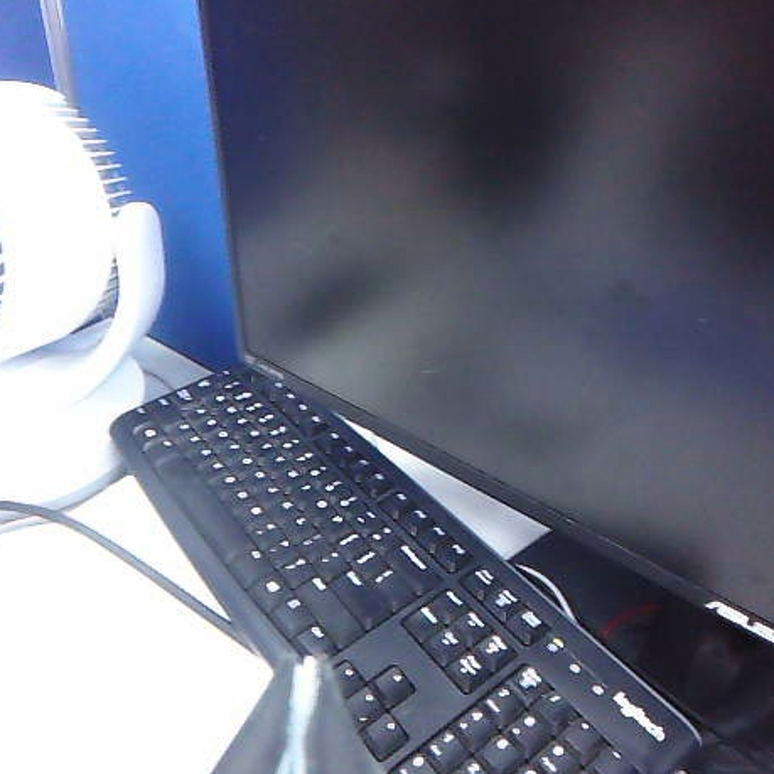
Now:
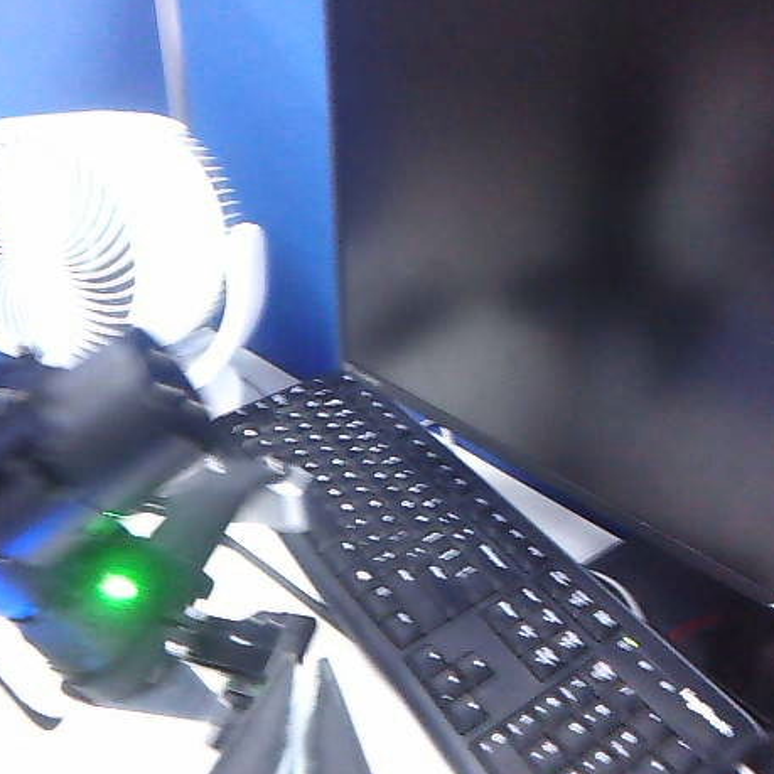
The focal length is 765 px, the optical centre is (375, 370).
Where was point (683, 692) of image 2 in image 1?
[617, 696]
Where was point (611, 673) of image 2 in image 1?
[540, 680]
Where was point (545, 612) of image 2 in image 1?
[470, 616]
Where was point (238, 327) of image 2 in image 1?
[134, 318]
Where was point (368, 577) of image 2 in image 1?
[279, 589]
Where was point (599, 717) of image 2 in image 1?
[527, 730]
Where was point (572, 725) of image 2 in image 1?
[500, 743]
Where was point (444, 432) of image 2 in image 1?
[363, 424]
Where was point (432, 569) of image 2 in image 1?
[349, 575]
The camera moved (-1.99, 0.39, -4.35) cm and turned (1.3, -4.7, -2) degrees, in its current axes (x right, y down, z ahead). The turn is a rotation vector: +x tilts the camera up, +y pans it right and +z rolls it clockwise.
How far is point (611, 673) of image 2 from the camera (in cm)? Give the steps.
Same point in image 1: (540, 680)
Lens distortion: small
Without the rotation = (540, 680) rotated by (-1.3, 4.7, 2) degrees = (597, 714)
Shift in y = 714 - 673 = 41 px
Pixels from centre = 714 - 370 = 344 px
Depth = (focal length * move down - pixels from centre * move ahead) / shift = (765 * 0.39 - 344 * (-4.35)) / 41 = (298.35 - (-1496.4)) / 41 = 1794.75 / 41 = 43.8 cm
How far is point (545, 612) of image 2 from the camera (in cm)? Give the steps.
Same point in image 1: (470, 616)
Lens distortion: small
Without the rotation = (470, 616) rotated by (-1.3, 4.7, 2) degrees = (526, 643)
Shift in y = 643 - 612 = 31 px
Pixels from centre = 643 - 370 = 273 px
Depth = (focal length * move down - pixels from centre * move ahead) / shift = (765 * 0.39 - 273 * (-4.35)) / 31 = (298.35 - (-1187.55)) / 31 = 1485.9 / 31 = 47.9 cm
